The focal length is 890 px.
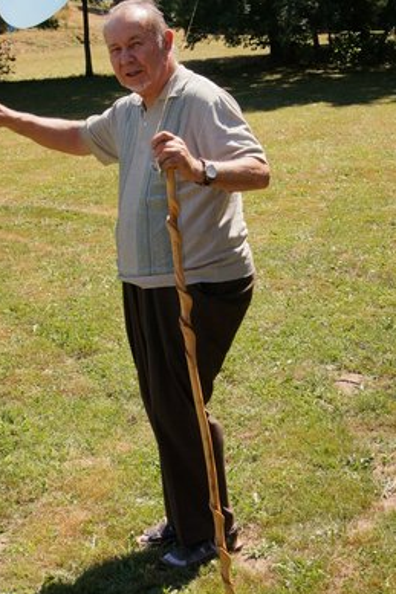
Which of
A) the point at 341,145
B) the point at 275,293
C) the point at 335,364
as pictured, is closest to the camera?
the point at 335,364

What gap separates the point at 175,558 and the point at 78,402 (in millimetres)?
1657

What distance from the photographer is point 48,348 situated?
5707mm

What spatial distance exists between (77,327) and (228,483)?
236cm

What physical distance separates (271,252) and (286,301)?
1330 millimetres

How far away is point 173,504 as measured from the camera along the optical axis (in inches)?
131

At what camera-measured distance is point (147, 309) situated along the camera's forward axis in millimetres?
3084

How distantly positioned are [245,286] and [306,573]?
1.10 metres

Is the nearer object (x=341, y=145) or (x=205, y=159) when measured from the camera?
(x=205, y=159)

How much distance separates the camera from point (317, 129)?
48.5 ft

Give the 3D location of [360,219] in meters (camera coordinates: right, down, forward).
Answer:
(1.56, -0.75, 8.53)

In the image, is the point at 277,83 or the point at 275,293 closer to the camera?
the point at 275,293

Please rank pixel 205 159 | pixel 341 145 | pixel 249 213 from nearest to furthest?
pixel 205 159, pixel 249 213, pixel 341 145

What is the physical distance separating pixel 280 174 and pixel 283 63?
17129 mm

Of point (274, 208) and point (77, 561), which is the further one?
point (274, 208)

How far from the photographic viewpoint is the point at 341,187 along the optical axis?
10.1 m

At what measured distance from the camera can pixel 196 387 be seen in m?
2.98

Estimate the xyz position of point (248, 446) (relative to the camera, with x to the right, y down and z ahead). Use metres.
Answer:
(0.24, 0.73, 4.31)

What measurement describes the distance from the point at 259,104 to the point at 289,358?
46.5 ft

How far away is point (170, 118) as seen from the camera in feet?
9.60

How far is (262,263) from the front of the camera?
737 centimetres

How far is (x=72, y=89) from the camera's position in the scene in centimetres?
2371

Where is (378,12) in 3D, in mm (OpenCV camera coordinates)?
(5138, -8100, 25246)
